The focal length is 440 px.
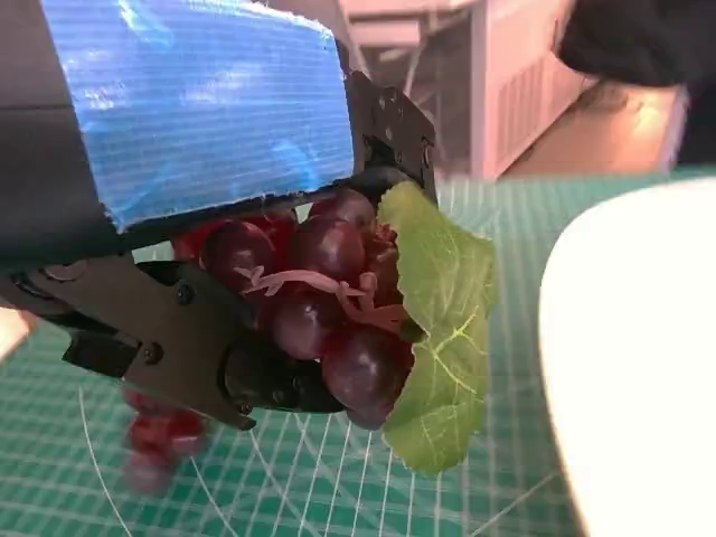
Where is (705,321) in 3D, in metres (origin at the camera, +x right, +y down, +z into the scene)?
(0.159, 0.023, 0.198)

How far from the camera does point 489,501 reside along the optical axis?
0.15 metres

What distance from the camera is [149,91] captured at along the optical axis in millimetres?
55

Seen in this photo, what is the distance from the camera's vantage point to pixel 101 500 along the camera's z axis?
0.582 feet

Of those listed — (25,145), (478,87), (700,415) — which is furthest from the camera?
(478,87)

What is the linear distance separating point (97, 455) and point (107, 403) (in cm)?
3.0

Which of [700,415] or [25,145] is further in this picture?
[700,415]

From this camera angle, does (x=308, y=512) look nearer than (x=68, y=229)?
No

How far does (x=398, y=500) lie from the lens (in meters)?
0.16

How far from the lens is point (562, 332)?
14.3 centimetres

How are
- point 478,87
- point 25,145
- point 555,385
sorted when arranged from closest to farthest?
point 25,145, point 555,385, point 478,87

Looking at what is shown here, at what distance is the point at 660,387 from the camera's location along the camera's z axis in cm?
17.7

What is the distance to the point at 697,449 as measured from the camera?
156 millimetres

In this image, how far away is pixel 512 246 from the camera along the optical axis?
27.5cm

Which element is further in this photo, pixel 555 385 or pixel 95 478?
pixel 95 478

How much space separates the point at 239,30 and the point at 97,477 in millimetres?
198

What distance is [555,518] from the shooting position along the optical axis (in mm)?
147

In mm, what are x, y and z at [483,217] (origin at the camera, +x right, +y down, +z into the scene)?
(89, -38, 306)

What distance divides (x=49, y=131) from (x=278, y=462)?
159 mm

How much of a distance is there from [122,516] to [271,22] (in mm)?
187

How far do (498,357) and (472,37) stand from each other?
5.949 ft

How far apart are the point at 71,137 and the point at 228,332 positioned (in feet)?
0.16

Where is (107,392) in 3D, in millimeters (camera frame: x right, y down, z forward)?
(-128, 62, 224)
